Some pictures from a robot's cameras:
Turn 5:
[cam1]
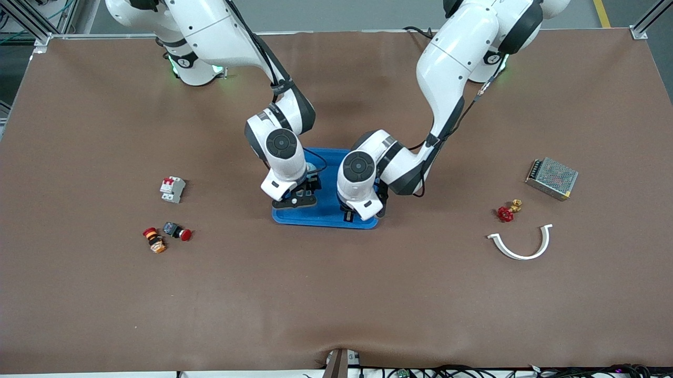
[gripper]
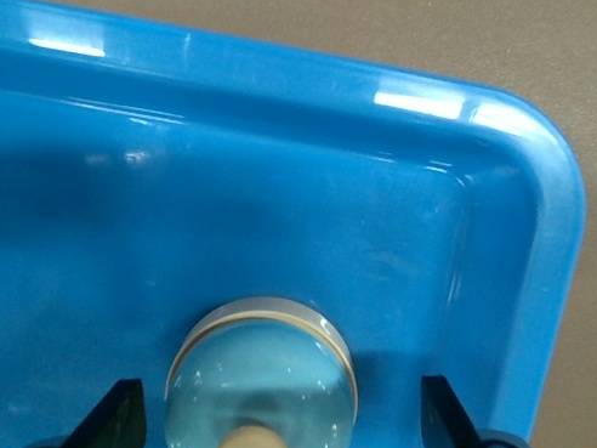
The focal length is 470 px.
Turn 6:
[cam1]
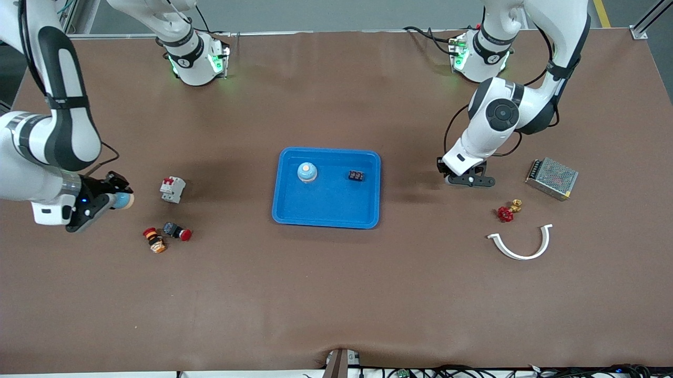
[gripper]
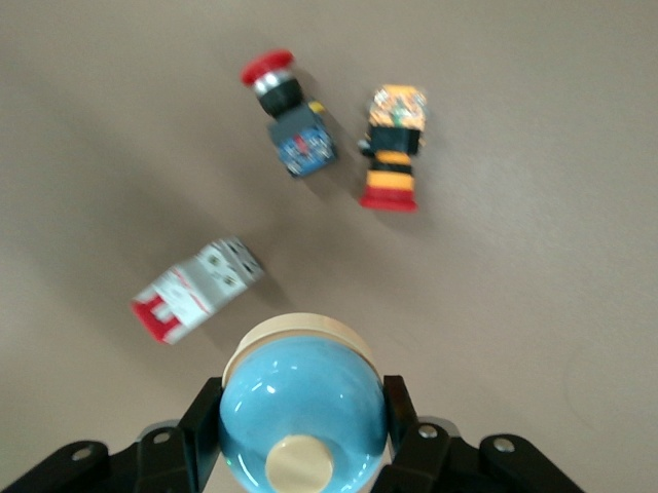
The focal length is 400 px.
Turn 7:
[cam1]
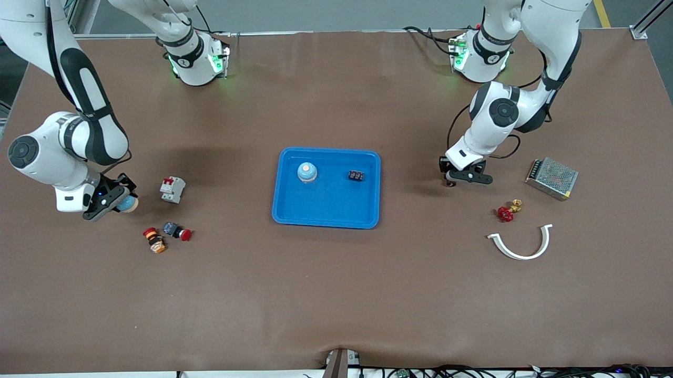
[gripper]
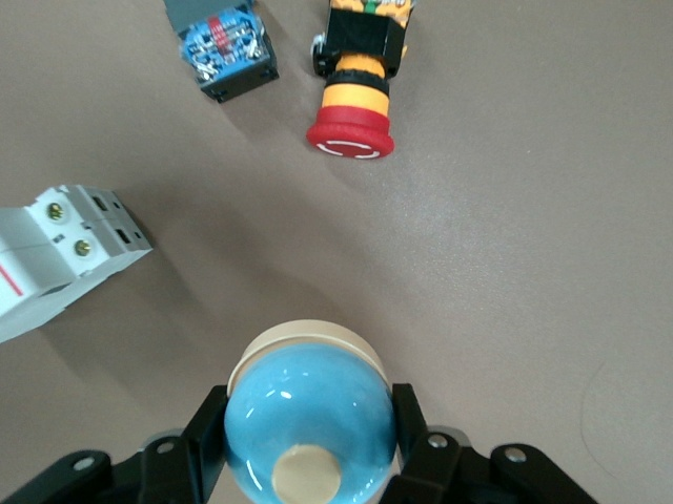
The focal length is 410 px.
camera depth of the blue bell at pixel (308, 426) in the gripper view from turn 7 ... 117 millimeters
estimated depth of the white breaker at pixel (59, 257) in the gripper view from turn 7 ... 157 millimeters
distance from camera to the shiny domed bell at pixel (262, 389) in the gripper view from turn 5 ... 132 millimeters
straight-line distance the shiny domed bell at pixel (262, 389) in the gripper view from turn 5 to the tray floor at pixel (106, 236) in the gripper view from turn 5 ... 74 millimeters
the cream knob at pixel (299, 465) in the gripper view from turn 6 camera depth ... 113 millimeters
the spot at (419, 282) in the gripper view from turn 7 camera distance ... 203 millimeters
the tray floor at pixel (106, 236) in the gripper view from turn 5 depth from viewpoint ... 160 millimeters
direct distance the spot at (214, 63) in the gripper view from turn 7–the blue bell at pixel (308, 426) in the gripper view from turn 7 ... 143 millimeters
